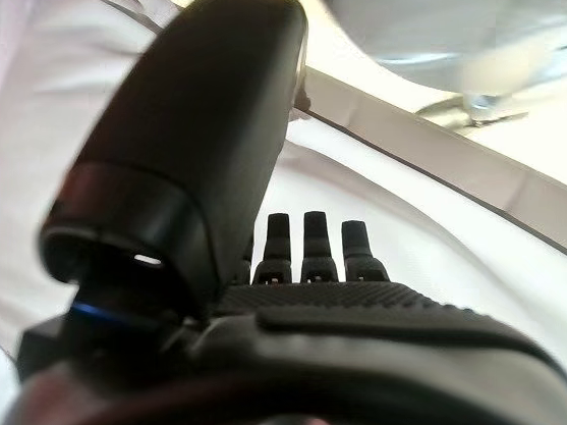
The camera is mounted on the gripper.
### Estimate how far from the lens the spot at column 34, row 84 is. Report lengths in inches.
Approximately 17.9in

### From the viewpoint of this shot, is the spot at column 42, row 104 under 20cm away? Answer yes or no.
No

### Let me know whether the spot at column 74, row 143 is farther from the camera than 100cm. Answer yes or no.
No

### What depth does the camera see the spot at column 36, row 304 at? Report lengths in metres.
Approximately 0.504m

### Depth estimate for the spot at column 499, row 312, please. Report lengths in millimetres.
Approximately 311mm

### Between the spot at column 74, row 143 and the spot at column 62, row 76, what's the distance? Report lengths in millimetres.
Approximately 113mm

